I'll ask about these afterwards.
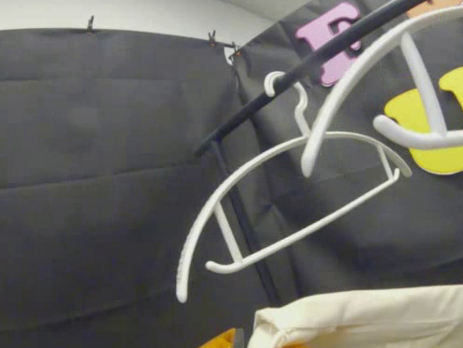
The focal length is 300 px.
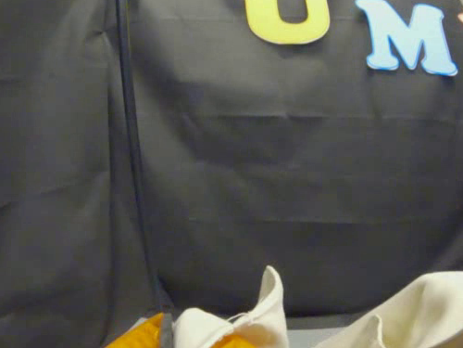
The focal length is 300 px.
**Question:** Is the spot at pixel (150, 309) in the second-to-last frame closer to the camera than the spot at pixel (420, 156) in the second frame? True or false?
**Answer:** True

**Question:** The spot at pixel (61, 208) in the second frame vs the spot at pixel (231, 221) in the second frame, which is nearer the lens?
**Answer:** The spot at pixel (61, 208) in the second frame

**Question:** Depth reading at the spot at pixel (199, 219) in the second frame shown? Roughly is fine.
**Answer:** 102cm

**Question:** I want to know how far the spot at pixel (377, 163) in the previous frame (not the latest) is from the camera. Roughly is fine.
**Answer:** 87cm

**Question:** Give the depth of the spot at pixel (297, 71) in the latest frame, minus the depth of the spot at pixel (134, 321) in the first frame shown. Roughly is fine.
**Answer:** 20cm

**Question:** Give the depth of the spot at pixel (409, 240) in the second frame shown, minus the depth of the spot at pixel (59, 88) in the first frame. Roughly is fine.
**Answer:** 16cm

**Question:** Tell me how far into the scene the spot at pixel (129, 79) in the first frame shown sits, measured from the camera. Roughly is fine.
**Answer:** 99cm

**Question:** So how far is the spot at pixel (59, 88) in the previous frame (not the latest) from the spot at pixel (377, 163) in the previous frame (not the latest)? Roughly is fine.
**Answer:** 107cm

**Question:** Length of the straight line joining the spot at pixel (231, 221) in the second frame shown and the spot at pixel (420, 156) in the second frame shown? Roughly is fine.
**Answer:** 72cm

